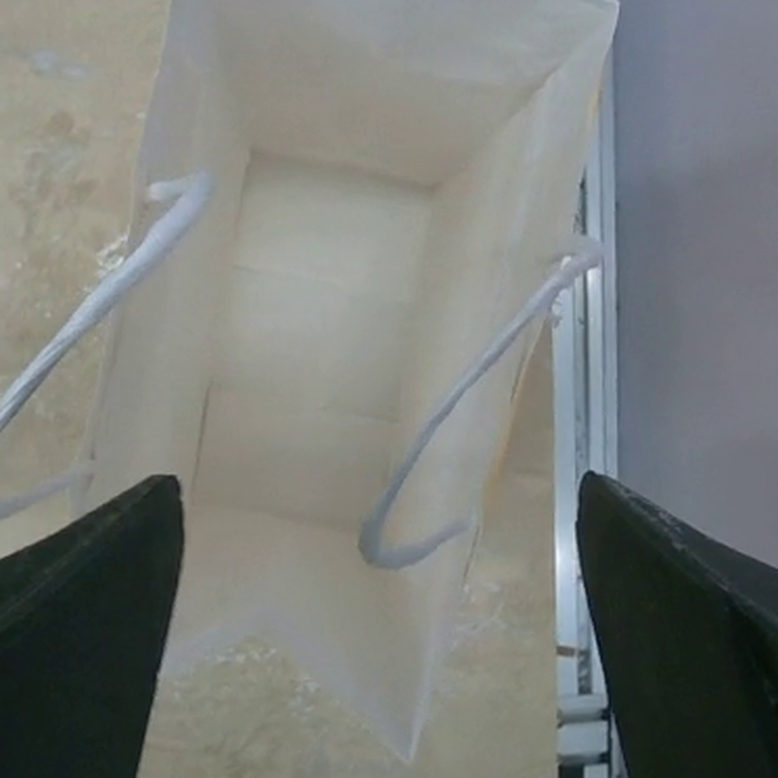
| the bag handle at column 450, row 530 left/right from fingers (cm) | right 2 |
| the bag handle at column 450, row 530 forward distance from tips along the gripper's pointing direction (cm) | 3 |
